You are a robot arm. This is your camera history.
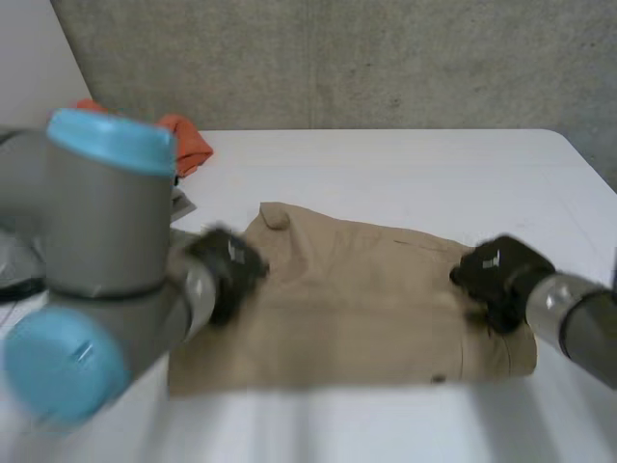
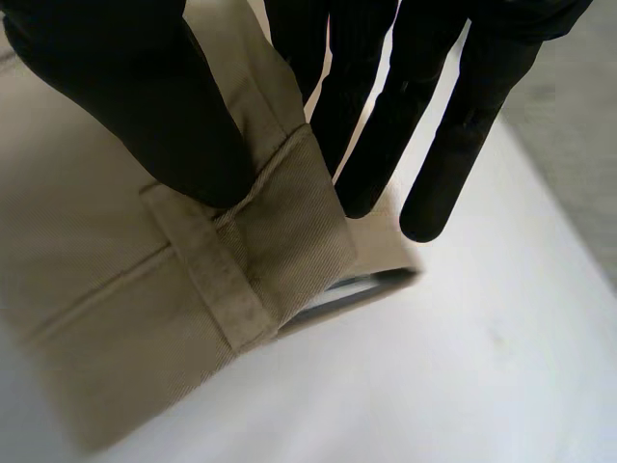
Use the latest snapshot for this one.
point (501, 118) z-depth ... 63.4 centimetres
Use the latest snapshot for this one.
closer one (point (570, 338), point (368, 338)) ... Point (368, 338)
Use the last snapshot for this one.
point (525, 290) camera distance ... 41.2 centimetres
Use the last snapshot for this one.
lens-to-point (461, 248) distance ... 37.1 centimetres
